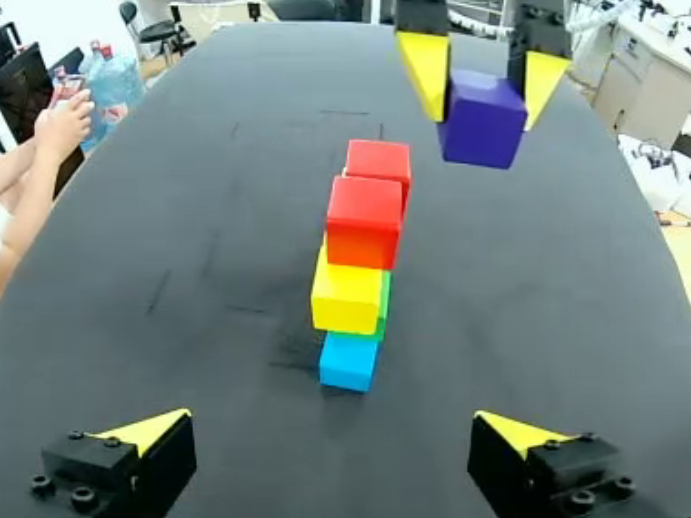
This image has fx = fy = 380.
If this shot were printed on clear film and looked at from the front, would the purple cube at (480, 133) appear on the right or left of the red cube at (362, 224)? Right
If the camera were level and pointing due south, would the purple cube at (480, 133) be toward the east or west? West
